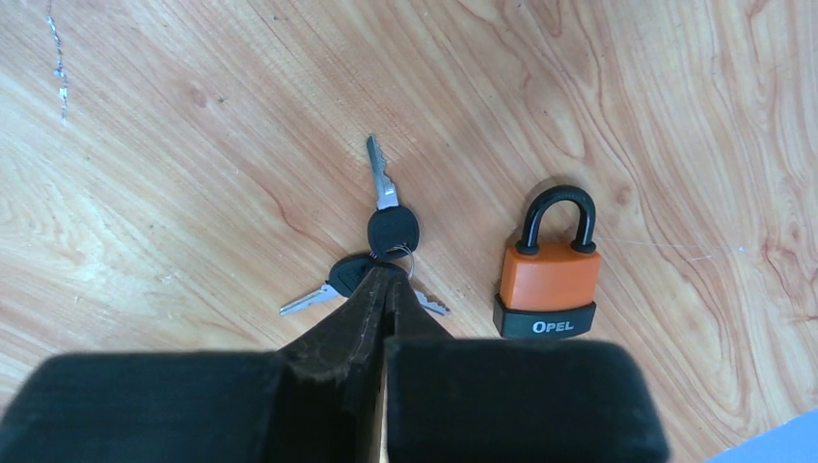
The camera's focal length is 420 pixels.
Q: Forward gap along the tool axis between gripper tips and the key located at (393,229)? Report lengths in centimetres. Answer in a sentence.
A: In the pointing direction, the distance still to close between the jaws and the key located at (393,229) is 3.2 centimetres.
Q: Side offset from my fingertips to the padlock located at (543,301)? Report lengths in centimetres. Answer in a sentence.
A: The lateral shift required before the jaws line up with the padlock is 6.9 centimetres to the right.
